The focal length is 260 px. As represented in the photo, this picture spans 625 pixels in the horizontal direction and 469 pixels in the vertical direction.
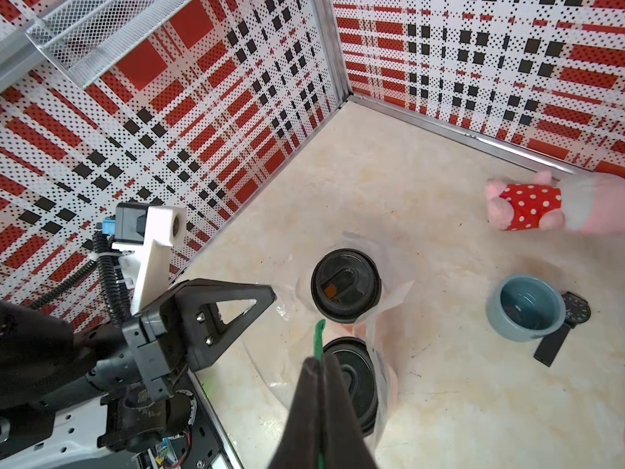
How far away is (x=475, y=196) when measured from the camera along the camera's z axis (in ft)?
1.66

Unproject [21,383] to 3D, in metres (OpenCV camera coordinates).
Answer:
(-0.200, 0.095, 0.186)

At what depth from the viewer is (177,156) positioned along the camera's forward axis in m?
0.57

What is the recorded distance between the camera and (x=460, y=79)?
1.764 feet

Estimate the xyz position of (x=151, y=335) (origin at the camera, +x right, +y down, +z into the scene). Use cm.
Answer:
(-12.0, 7.0, 19.9)

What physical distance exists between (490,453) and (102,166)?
741 millimetres

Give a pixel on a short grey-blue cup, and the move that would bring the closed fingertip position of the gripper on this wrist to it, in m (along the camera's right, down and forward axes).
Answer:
[524, 309], offset (0.322, 0.058, 0.300)

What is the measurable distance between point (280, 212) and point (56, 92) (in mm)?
418

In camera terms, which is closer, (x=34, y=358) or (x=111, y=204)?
(x=34, y=358)

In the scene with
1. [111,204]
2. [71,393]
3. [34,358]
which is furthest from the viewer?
[111,204]

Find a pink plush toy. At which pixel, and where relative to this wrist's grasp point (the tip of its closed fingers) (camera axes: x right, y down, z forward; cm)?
[529, 207], offset (33.6, -8.9, 30.6)

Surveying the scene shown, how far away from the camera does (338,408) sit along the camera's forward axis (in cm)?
7.0

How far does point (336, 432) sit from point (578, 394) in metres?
0.47

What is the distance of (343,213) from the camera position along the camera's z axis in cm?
58.0

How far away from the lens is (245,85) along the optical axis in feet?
1.93

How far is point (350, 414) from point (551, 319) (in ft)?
1.38

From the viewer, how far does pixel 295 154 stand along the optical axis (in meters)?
0.73

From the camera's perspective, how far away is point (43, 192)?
448 mm

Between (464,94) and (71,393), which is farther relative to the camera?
(464,94)
